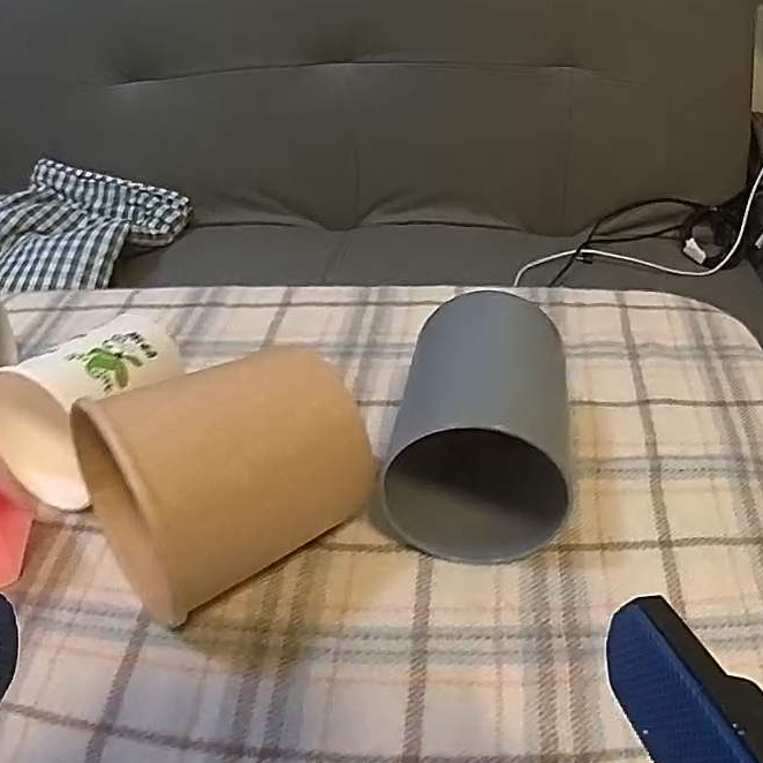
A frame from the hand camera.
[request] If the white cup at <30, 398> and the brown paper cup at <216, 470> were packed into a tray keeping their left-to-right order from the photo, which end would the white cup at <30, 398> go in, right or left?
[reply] left
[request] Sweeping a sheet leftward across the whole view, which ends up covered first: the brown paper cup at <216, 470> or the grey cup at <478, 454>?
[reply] the grey cup
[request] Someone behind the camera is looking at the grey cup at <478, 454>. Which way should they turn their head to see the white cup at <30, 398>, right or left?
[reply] left
